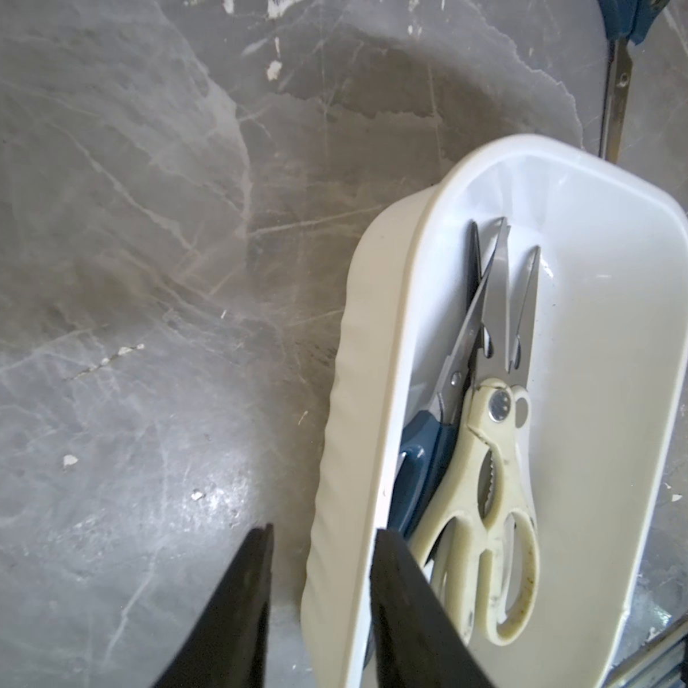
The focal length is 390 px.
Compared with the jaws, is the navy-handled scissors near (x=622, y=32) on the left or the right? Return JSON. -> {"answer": "right"}
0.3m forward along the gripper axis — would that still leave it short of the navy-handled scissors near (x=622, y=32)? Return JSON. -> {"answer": false}
